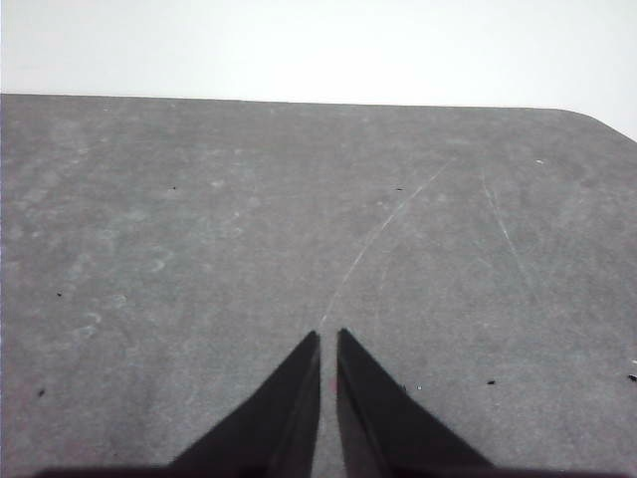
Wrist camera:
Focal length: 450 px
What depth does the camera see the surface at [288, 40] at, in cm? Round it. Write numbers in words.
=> sixty-three centimetres
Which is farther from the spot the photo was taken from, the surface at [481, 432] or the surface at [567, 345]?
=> the surface at [567, 345]
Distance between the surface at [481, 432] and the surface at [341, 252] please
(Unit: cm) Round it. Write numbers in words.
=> seventeen centimetres
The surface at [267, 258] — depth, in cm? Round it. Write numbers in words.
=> thirty-five centimetres
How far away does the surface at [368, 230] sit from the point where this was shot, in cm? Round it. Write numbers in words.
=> forty centimetres
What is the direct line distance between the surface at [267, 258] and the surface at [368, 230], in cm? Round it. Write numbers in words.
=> ten centimetres
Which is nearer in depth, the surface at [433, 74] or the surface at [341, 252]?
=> the surface at [341, 252]
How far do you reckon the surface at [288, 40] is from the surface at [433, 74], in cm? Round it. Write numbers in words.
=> twenty-two centimetres
